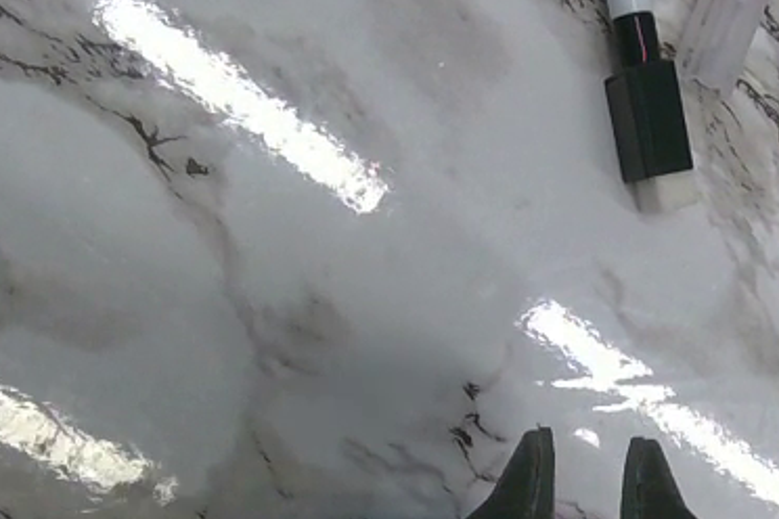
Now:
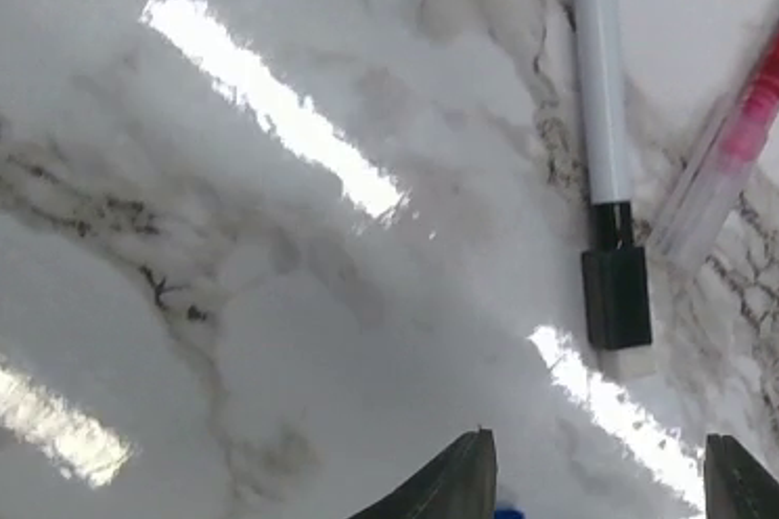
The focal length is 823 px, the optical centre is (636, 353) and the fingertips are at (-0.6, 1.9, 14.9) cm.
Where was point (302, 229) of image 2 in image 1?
[300, 67]
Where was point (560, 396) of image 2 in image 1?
[599, 243]
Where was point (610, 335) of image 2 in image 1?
[647, 162]
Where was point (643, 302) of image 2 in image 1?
[679, 120]
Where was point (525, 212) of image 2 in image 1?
[539, 37]
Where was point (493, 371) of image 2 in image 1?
[525, 218]
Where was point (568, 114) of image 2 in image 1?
out of view
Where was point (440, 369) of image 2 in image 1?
[469, 218]
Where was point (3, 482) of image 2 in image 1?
[7, 362]
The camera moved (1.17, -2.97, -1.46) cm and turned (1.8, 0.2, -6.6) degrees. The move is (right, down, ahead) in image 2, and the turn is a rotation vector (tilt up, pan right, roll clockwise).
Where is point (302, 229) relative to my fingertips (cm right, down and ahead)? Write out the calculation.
Same point in image 1: (300, 67)
Lens distortion: small
With the camera's turn undone = (300, 67) rotated by (-1.8, -0.2, 6.6) degrees = (334, 59)
Parallax in y = 59 - 229 = -170 px
Pixels from centre = 59 - 353 = -294 px
Depth = (focal length × move down - pixels from centre × move ahead) / parallax = (823 × (-2.97) - (-294) × (-1.46)) / (-170) = (-2444.31 - 429.24) / (-170) = -2873.55 / (-170) = 16.9 cm
Right of the camera = (x - centre x) × depth / focal length = (302 - 636) × 16.9 / 823 = -6.9 cm
Down from the camera = (y - centre y) × depth / focal length = (229 - 353) × 16.9 / 823 = -2.5 cm
Offset = (right, down, depth) - fingertips = (-6.9, -2.5, 16.9) - (-0.6, 1.9, 14.9) = (-6.3, -4.4, 2.0) cm
Between the fingers? no
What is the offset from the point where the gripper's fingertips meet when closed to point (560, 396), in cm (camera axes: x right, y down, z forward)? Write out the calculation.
Same point in image 1: (599, 243)
Lens distortion: small
With the camera's turn undone = (599, 243) rotated by (-1.8, -0.2, 6.6) degrees = (608, 265)
Parallax in y = 265 - 396 = -131 px
Pixels from centre = 265 - 353 = -88 px
Depth = (focal length × move down - pixels from centre × move ahead) / parallax = (823 × (-2.97) - (-88) × (-1.46)) / (-131) = (-2444.31 - 128.48) / (-131) = -2572.79 / (-131) = 19.6 cm
Right of the camera = (x - centre x) × depth / focal length = (560 - 636) × 19.6 / 823 = -1.8 cm
Down from the camera = (y - centre y) × depth / focal length = (396 - 353) × 19.6 / 823 = 1.0 cm
Offset = (right, down, depth) - fingertips = (-1.8, 1.0, 19.6) - (-0.6, 1.9, 14.9) = (-1.2, -0.9, 4.7) cm
Between the fingers? no
